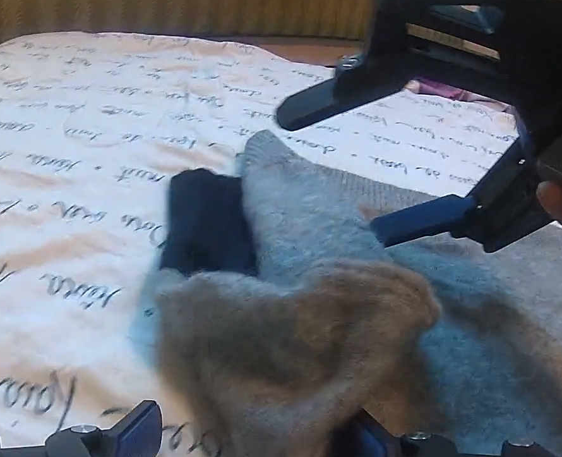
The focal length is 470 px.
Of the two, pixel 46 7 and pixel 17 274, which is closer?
pixel 17 274

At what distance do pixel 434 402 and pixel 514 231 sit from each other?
96 millimetres

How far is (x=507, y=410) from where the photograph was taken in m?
0.182

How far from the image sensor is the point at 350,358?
13.9 centimetres

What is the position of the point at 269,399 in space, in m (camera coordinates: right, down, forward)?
(-0.003, 0.051, 0.136)

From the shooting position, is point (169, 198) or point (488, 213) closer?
point (488, 213)

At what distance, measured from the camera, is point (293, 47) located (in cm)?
120.8

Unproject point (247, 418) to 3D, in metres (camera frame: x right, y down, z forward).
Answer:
(-0.010, 0.057, 0.133)

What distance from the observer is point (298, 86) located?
1.974 feet

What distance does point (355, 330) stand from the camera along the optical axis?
144 millimetres

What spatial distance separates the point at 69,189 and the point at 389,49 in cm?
22.5

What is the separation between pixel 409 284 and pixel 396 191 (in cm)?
21.5

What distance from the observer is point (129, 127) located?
39.4 centimetres

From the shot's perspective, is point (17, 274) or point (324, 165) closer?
point (17, 274)

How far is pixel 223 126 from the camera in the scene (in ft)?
1.413

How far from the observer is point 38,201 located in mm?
268

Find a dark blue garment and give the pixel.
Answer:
[206,230]

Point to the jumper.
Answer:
(547, 319)

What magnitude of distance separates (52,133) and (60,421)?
11.16 inches
